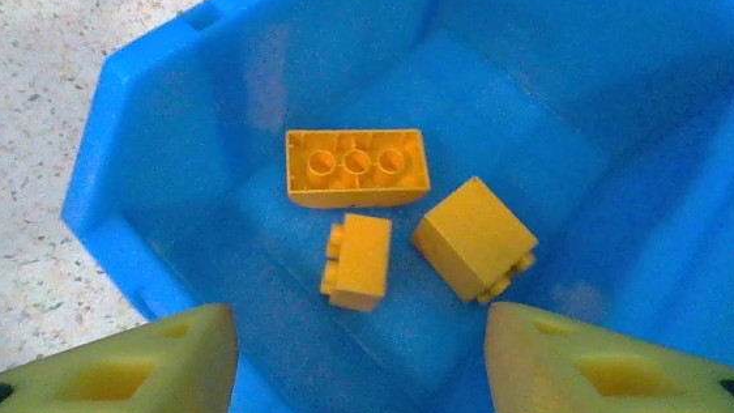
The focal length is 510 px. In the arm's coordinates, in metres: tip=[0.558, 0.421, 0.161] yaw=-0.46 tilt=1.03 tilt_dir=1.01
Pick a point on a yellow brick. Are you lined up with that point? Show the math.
Yellow brick: pixel (474, 242)
Where the gripper would land if lowered vertically: (306, 402)
Error right in the image ≈ 0.066 m
Error up in the image ≈ 0.058 m
Image right, in the arm's axes = (cos(yaw), sin(yaw)) = (cos(-0.46), sin(-0.46)) = (0.896, -0.444)
Image up, in the arm's axes = (-sin(yaw), cos(yaw)) = (0.444, 0.896)
Move = error right × image right + error up × image up = 0.066 × (0.896, -0.444) + 0.058 × (0.444, 0.896) = (0.085, 0.023) m
Goal = tip + move = (0.558, 0.421) + (0.085, 0.023) = (0.643, 0.444) m
Length of the move = √(0.085² + 0.023²) = 0.088 m
Lined up (within 0.02 m)? 0.088 ≥ 0.02, so no
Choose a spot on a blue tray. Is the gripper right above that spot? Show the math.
Blue tray: pixel (576, 59)
Where the gripper would land if lowered vertically: (306, 402)
Error right in the image ≈ 0.125 m
Error up in the image ≈ 0.150 m
Image right, in the arm's axes = (cos(yaw), sin(yaw)) = (cos(-0.46), sin(-0.46)) = (0.896, -0.444)
Image up, in the arm's axes = (-sin(yaw), cos(yaw)) = (0.444, 0.896)
Move = error right × image right + error up × image up = 0.125 × (0.896, -0.444) + 0.150 × (0.444, 0.896) = (0.179, 0.079) m
Goal = tip + move = (0.558, 0.421) + (0.179, 0.079) = (0.737, 0.500) m
Length of the move = √(0.179² + 0.079²) = 0.196 m
Lined up (within 0.02 m)? 0.196 ≥ 0.02, so no
